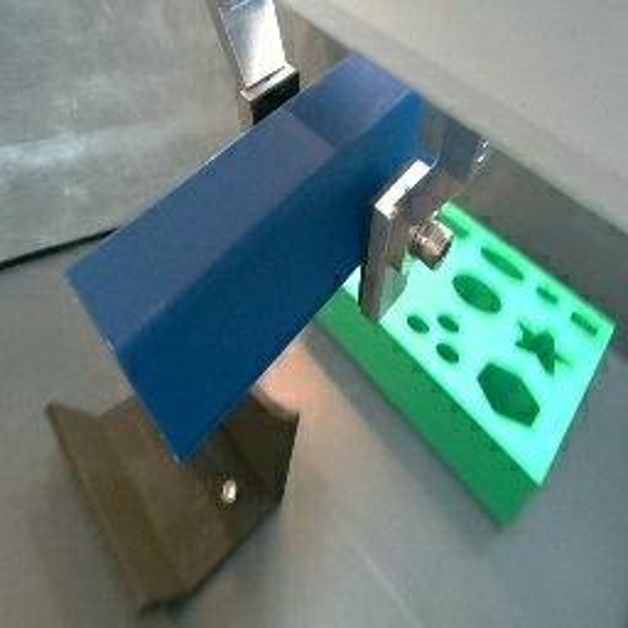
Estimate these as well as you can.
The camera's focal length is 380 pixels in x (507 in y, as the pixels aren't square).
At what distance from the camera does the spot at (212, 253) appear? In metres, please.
I'd say 0.102 m.
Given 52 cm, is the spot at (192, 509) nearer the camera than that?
yes
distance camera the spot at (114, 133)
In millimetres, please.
Somewhere near 417 mm.
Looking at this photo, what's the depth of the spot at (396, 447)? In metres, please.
Depth: 0.319 m.
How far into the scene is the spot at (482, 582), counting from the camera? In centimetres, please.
Maybe 26.6 cm.
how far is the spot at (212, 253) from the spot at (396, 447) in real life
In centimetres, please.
It comes to 25.8 cm.
